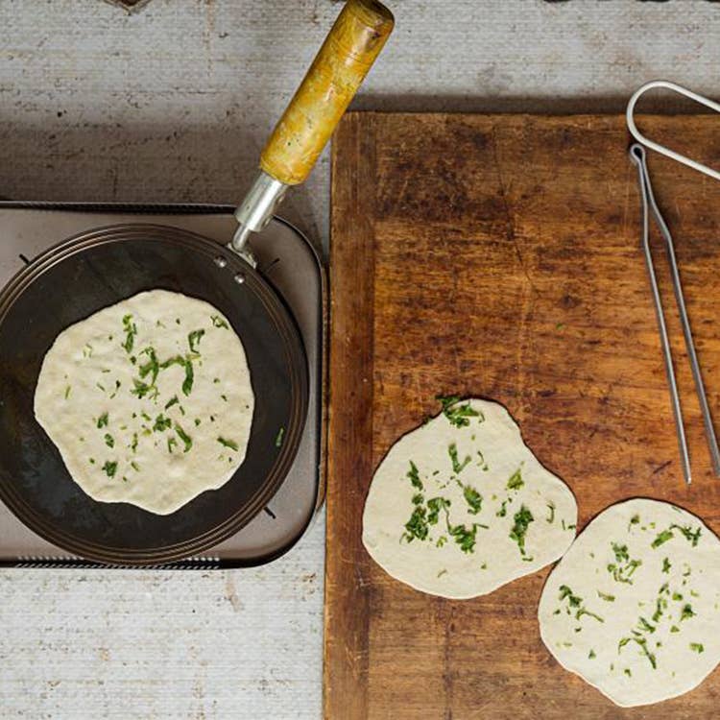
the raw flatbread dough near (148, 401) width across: 16.0 cm
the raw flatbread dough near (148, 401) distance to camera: 91.4 cm
